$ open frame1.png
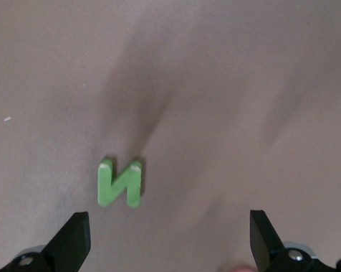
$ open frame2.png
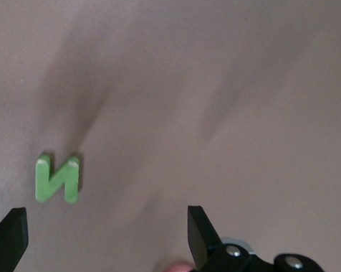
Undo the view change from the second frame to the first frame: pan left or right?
right
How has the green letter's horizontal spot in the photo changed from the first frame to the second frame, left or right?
left
